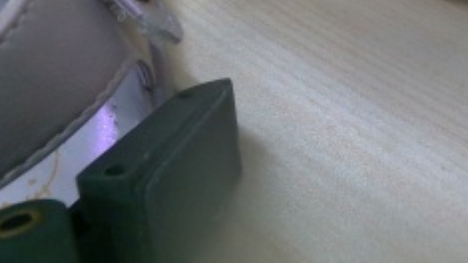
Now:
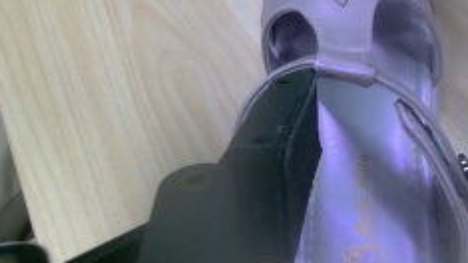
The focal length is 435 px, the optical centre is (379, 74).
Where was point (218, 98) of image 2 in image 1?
out of view
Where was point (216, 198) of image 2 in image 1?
on the gripper
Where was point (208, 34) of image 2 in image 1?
out of view
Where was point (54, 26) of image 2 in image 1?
out of view
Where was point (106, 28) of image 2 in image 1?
out of view
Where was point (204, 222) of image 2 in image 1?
on the gripper
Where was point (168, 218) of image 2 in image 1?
on the gripper
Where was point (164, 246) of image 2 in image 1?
on the gripper
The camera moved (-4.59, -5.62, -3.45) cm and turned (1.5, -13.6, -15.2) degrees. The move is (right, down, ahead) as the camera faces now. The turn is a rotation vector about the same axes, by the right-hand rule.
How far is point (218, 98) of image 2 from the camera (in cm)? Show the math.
Match in image 1: out of view, so can't triangulate
Depth: about 18.8 cm
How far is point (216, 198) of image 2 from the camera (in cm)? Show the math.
Match in image 1: it moves with the camera, so can't triangulate
Depth: about 6.4 cm
